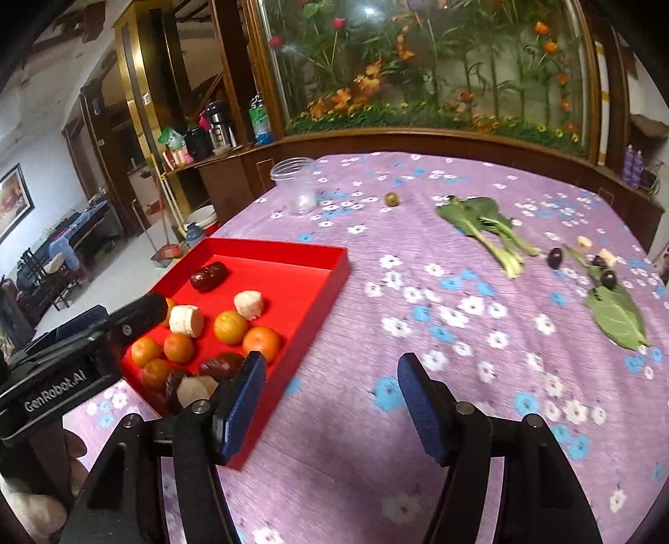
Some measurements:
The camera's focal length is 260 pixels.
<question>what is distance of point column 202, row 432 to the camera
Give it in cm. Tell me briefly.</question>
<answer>Its depth is about 6.2 centimeters.</answer>
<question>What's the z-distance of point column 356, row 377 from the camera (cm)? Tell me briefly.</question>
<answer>Looks like 19.7 centimeters.</answer>
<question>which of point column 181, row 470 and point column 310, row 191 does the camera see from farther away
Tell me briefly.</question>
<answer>It would be point column 310, row 191.</answer>
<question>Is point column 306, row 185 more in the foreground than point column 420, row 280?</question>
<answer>no</answer>
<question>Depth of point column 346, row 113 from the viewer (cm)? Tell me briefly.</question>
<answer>I'd say 112.4 centimeters.</answer>
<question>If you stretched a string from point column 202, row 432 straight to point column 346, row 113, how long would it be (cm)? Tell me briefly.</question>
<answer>Estimated: 144.1 centimeters.</answer>
